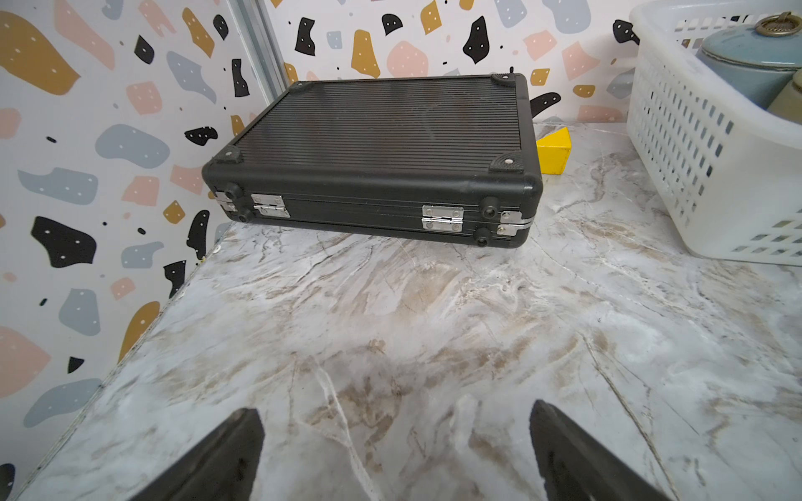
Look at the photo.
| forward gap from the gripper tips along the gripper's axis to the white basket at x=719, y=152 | 4.9 inches |
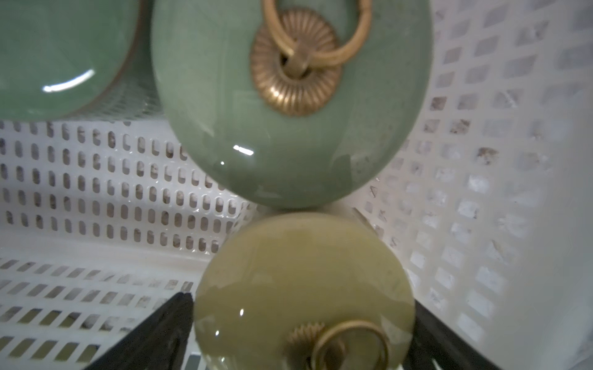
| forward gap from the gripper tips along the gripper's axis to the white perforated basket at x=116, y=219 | 2.4 inches |
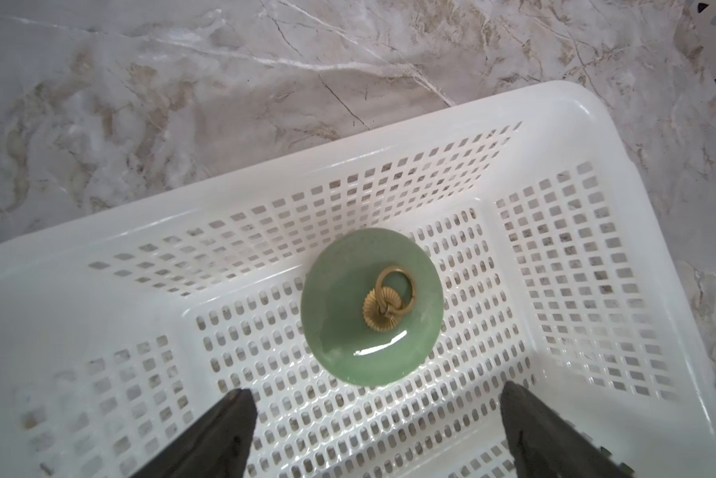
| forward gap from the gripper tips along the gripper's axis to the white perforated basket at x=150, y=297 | 3.0 inches |
